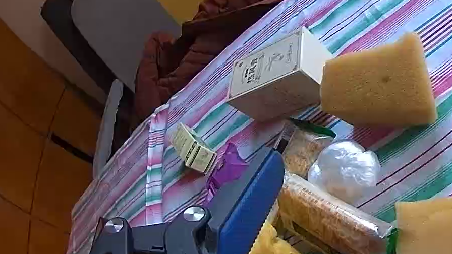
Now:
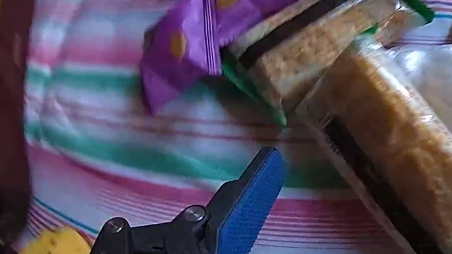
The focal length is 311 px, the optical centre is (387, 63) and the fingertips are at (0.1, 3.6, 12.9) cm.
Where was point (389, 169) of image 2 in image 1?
[322, 236]
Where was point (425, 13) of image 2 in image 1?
[325, 129]
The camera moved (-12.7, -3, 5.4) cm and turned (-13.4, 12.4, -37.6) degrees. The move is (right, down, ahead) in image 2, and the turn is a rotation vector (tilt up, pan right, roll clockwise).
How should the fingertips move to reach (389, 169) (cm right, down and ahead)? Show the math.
Match in image 1: (322, 236)
Lens distortion: too large to triangulate
Depth by eye: about 12.1 cm
Right of the camera: about 0.1 cm
Down from the camera: about 4.3 cm
Offset = (right, down, depth) - fingertips = (0.1, 4.3, 12.1) - (0.1, 3.6, 12.9) = (0.0, 0.7, -0.8) cm
Between the fingers? yes
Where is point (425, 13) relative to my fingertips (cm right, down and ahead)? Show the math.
Match in image 1: (325, 129)
Lens distortion: small
Without the rotation = (325, 129) rotated by (13.4, -12.4, 37.6) degrees = (249, -15)
Disparity in x = 249 - 425 = -176 px
Pixels from centre = 249 - 387 = -138 px
Depth = (focal length * move right - pixels from centre * move ahead) / disparity = (311 * (-12.7) - (-138) * 5.4) / (-176) = (-3949.7 - (-745.2)) / (-176) = -3204.5 / (-176) = 18.2 cm
Right of the camera = (x - centre x) * depth / focal length = (425 - 387) * 18.2 / 311 = 2.2 cm
Down from the camera = (y - centre y) * depth / focal length = (13 - 63) * 18.2 / 311 = -2.9 cm
Offset = (right, down, depth) - fingertips = (2.2, -2.9, 18.2) - (0.1, 3.6, 12.9) = (2.1, -6.5, 5.3) cm
Between the fingers? no
